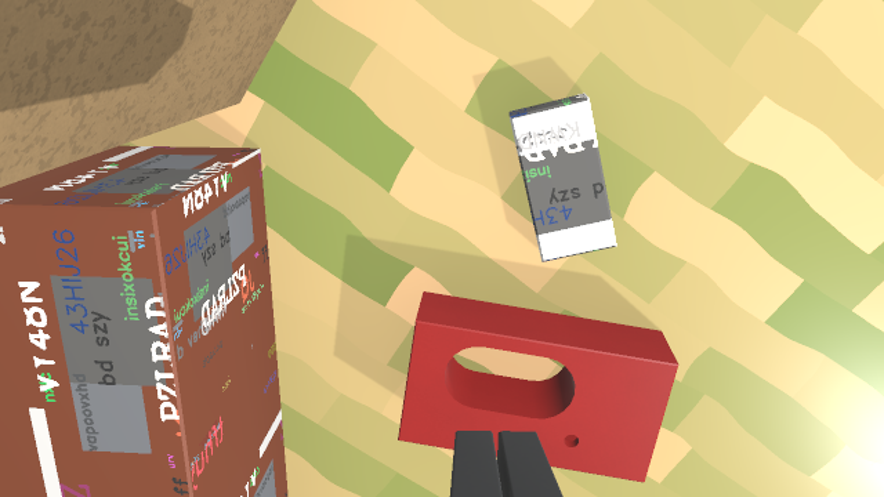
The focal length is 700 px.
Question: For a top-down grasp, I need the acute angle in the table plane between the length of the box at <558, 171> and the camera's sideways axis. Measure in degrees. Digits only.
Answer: 76

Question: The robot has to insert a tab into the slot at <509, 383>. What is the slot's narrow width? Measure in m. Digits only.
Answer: 0.024

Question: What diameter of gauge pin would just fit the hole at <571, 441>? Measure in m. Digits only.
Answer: 0.005

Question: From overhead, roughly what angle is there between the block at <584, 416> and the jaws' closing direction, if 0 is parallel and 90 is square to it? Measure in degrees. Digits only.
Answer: 8

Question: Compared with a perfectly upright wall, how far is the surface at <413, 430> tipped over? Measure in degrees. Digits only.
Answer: 90

